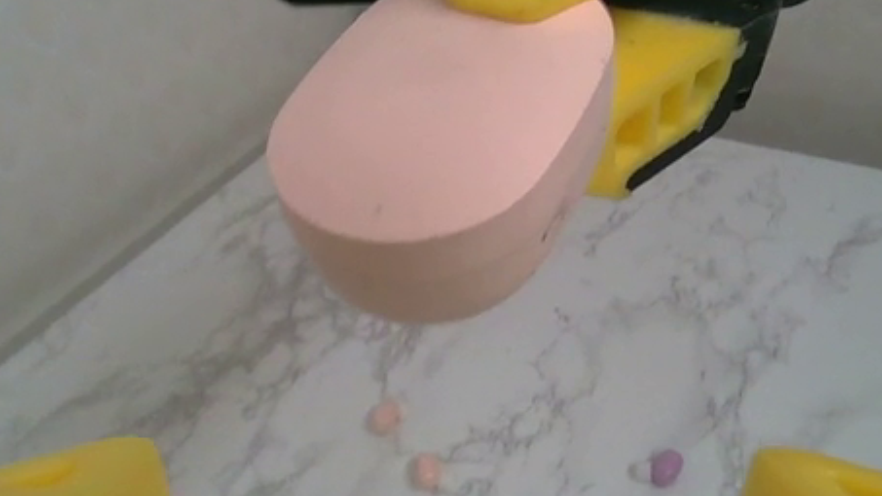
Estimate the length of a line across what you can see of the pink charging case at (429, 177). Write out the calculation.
Actual span ~ 4.4 cm
Edge pixels: (403, 321), (460, 13)
Apparent span = sqrt((460 - 403)**2 + (321 - 13)**2) = 313 px
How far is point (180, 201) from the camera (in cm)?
70.8
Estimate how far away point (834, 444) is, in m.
0.440
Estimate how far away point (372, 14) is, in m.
0.112
